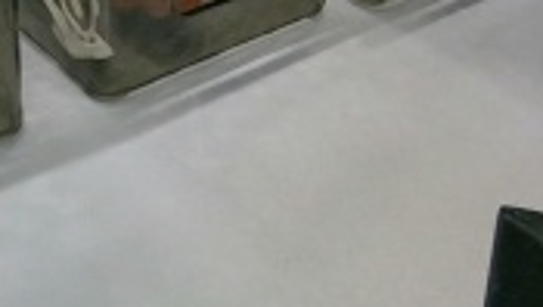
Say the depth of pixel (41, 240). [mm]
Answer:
222mm
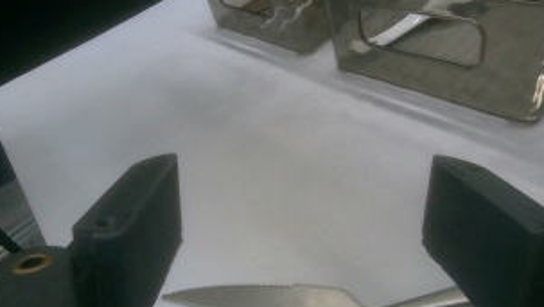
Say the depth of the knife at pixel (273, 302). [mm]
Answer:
188mm
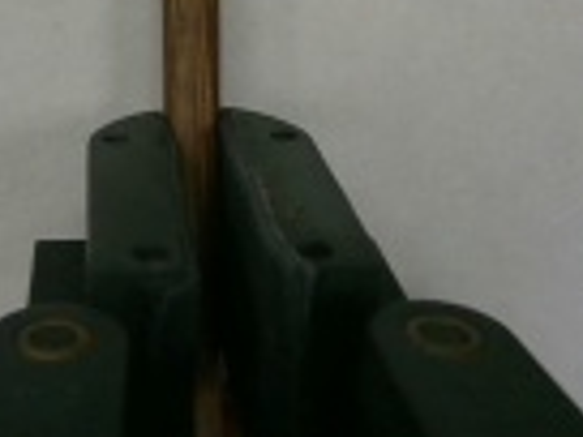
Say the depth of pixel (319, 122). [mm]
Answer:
115mm
